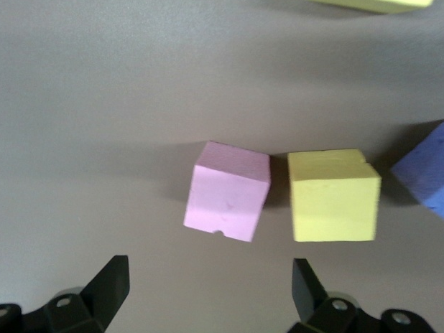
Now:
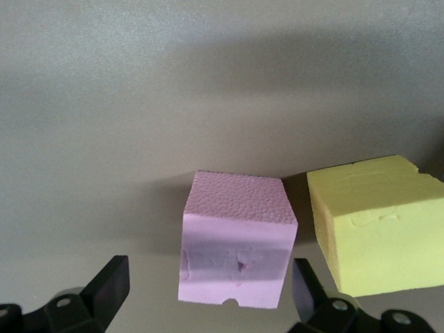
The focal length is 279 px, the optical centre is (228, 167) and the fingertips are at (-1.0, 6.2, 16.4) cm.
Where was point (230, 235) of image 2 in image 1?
[223, 184]
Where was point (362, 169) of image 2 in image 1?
[327, 155]
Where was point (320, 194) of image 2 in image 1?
[292, 168]
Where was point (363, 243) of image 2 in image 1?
[313, 202]
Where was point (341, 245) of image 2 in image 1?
[298, 201]
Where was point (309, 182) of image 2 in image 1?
[288, 160]
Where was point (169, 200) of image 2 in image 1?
[186, 159]
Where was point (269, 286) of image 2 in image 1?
[245, 225]
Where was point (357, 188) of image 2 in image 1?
[317, 166]
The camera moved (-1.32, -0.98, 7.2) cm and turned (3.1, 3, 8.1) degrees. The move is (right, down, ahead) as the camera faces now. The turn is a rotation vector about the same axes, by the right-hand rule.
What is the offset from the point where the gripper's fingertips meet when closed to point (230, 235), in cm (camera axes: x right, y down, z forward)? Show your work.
In image 1: (223, 184)
Lens distortion: small
Corrected for the turn = (223, 184) rotated by (-3.1, -3, -8.1) degrees = (212, 201)
Disparity in y = 201 - 235 = -34 px
Pixels from centre = 201 - 167 = 34 px
Depth = (focal length * move down - pixels from centre * move ahead) / disparity = (279 * (-0.98) - 34 * 7.2) / (-34) = (-273.42 - 244.8) / (-34) = -518.22 / (-34) = 15.2 cm
Right of the camera = (x - centre x) * depth / focal length = (230 - 228) * 15.2 / 279 = 0.1 cm
Down from the camera = (y - centre y) * depth / focal length = (235 - 167) * 15.2 / 279 = 3.7 cm
Offset = (right, down, depth) - fingertips = (0.1, 3.7, 15.2) - (-1.0, 6.2, 16.4) = (1.1, -2.5, -1.2) cm
Between the fingers? no
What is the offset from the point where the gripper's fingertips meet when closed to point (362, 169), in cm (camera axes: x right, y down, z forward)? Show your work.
In image 1: (327, 155)
Lens distortion: small
Corrected for the turn = (327, 155) rotated by (-3.1, -3, -8.1) degrees = (309, 158)
Disparity in x = 309 - 362 = -53 px
Pixels from centre = 309 - 228 = 81 px
Depth = (focal length * move right - pixels from centre * move ahead) / disparity = (279 * (-1.32) - 81 * 7.2) / (-53) = (-368.28 - 583.2) / (-53) = -951.48 / (-53) = 18.0 cm
Right of the camera = (x - centre x) * depth / focal length = (362 - 228) * 18.0 / 279 = 8.6 cm
Down from the camera = (y - centre y) * depth / focal length = (169 - 167) * 18.0 / 279 = 0.1 cm
Offset = (right, down, depth) - fingertips = (8.6, 0.1, 18.0) - (-1.0, 6.2, 16.4) = (9.6, -6.1, 1.6) cm
Between the fingers? no
